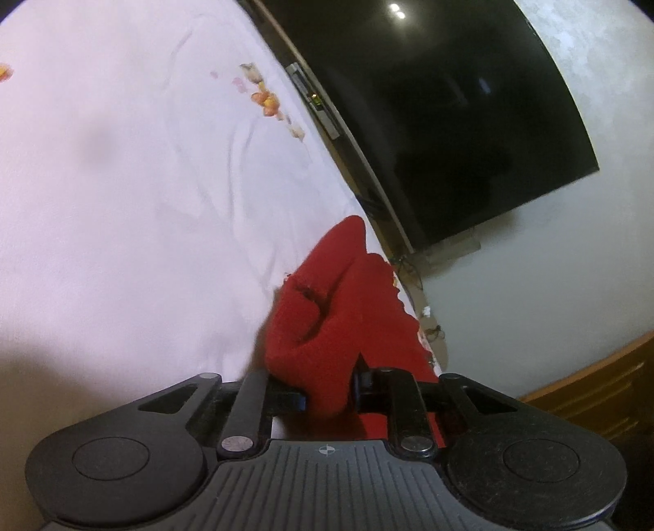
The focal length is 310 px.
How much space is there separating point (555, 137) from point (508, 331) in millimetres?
836

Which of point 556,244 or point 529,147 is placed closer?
point 529,147

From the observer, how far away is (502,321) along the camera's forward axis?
113.4 centimetres

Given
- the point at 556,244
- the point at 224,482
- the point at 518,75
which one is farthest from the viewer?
the point at 556,244

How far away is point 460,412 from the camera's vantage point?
7.0cm

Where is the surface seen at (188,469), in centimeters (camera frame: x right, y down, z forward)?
(-2.9, 3.9, 5.0)

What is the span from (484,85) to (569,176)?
342mm

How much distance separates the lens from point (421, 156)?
0.719 meters

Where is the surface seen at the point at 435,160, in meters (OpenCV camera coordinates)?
(0.280, -0.312, 0.714)

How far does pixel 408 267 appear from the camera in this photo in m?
0.968

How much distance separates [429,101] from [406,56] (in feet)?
0.453

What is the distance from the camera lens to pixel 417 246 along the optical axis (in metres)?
0.830

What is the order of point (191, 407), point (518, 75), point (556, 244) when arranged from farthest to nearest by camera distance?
point (556, 244), point (518, 75), point (191, 407)

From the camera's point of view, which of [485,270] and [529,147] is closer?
[529,147]

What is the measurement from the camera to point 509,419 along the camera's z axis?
6.4 cm

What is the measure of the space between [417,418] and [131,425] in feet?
0.242

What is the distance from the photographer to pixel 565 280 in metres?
1.002

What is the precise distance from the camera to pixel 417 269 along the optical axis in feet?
3.318

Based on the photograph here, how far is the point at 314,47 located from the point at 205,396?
2.839 ft

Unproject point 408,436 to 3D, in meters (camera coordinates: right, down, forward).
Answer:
(0.019, 0.036, 0.064)

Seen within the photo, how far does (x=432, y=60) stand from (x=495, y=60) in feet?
0.575

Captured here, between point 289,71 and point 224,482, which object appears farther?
point 289,71

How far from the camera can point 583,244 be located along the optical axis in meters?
0.923
